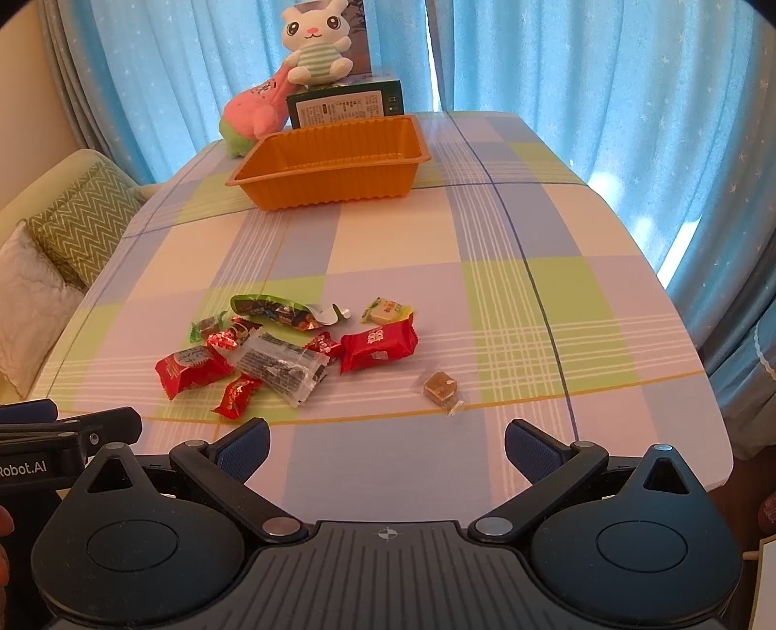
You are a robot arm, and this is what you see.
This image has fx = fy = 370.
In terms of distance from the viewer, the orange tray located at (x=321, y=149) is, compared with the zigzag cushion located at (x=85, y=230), closer.
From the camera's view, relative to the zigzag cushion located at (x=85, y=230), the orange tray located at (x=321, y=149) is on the right.
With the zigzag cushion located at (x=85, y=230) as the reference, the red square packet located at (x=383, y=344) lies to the right in the picture.
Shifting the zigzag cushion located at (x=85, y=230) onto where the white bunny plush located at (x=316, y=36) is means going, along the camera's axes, 89.8 cm right, 16.6 cm up and 41.2 cm back.
